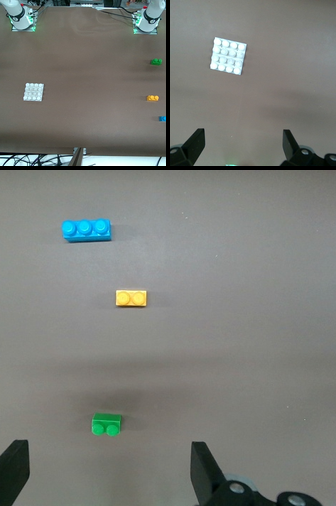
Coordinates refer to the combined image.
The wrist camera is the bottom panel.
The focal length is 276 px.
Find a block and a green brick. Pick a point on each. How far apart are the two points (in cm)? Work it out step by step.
Block: at (131, 298), depth ≈ 56.1 cm
Green brick: at (106, 423), depth ≈ 61.0 cm
Offset across the image ≈ 27.4 cm
Depth offset = 61.0 - 56.1 = 4.9 cm
Straight-line distance = √(offset across the image² + depth offset²) = √(27.4² + 4.9²) = 27.8 cm
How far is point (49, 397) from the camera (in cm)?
64.4
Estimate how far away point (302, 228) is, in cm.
57.1
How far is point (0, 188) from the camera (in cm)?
57.0
